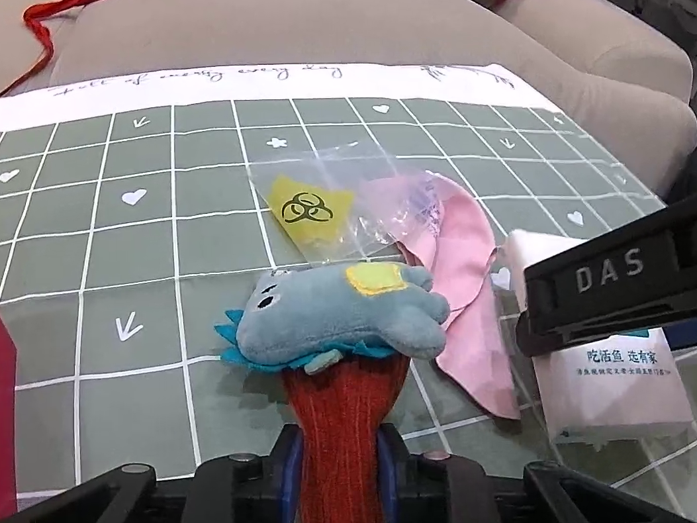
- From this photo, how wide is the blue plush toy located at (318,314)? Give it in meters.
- 0.031 m
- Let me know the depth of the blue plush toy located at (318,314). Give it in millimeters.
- 150 mm
